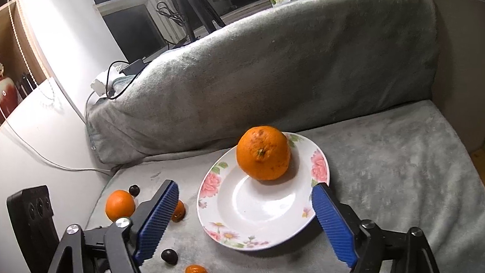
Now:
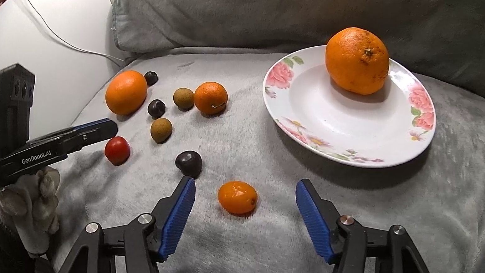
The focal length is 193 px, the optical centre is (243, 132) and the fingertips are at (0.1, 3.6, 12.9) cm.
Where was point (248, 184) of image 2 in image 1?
[199, 265]
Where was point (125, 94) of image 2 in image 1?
[119, 210]
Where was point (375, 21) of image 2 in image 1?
[280, 99]
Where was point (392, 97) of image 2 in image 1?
[300, 172]
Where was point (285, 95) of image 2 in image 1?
[214, 202]
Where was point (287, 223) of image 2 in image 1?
out of view
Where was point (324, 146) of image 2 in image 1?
[233, 238]
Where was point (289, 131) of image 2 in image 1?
[210, 233]
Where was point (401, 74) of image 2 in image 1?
[307, 148]
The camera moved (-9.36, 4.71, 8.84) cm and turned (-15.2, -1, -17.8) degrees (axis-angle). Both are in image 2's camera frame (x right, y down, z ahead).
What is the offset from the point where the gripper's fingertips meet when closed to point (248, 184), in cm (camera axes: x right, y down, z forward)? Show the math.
In image 1: (199, 265)
Lens distortion: too large to triangulate
Depth by eye ~ 13.6 cm
Right of the camera = (x - centre x) * depth / focal length = (248 - 243) * 13.6 / 193 = 0.4 cm
Down from the camera = (y - centre y) * depth / focal length = (184 - 132) * 13.6 / 193 = 3.7 cm
Offset = (right, down, depth) - fingertips = (0.4, 3.7, 13.6) - (0.1, 3.6, 12.9) = (0.3, 0.1, 0.7) cm
Would the fingertips close on that exact spot? maybe
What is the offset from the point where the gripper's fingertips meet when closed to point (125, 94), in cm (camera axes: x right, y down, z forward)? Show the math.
In image 1: (119, 210)
Lens distortion: too large to triangulate
Depth by eye ~ 23.8 cm
Right of the camera ~ -17.2 cm
Down from the camera ~ -5.5 cm
Offset = (right, down, depth) - fingertips = (-17.2, -5.5, 23.8) - (0.1, 3.6, 12.9) = (-17.3, -9.1, 10.9) cm
Would the fingertips close on that exact spot? no
